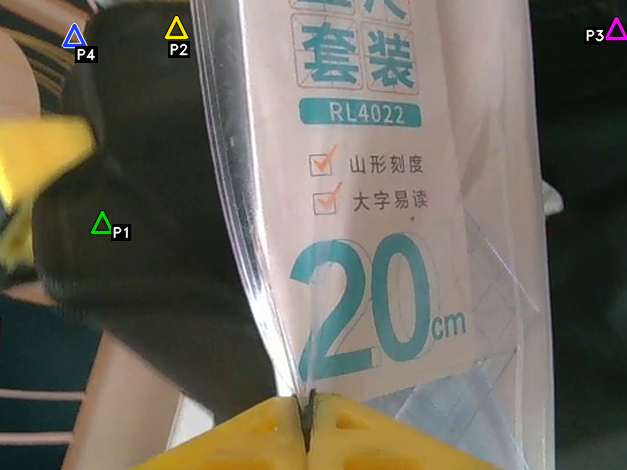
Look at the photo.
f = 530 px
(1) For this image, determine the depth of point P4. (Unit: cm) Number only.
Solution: 70.8
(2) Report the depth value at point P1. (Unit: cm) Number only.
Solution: 18.5
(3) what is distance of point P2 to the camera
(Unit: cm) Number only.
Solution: 23.4
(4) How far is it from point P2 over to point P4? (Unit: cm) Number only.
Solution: 57.3
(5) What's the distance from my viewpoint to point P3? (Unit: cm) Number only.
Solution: 23.4
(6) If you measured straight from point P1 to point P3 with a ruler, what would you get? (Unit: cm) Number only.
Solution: 23.0
